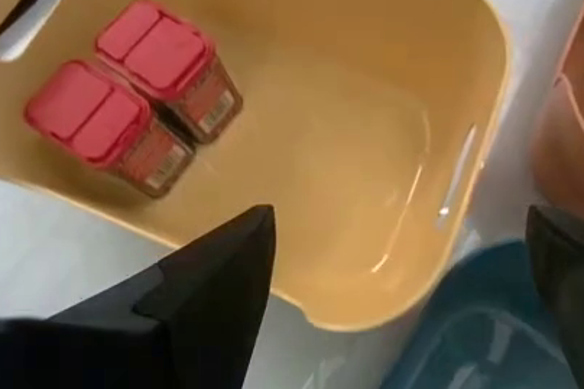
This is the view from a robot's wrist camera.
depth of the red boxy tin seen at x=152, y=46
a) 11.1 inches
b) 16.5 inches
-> a
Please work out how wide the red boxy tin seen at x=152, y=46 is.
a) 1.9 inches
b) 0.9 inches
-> a
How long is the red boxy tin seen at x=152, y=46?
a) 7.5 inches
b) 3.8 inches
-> b
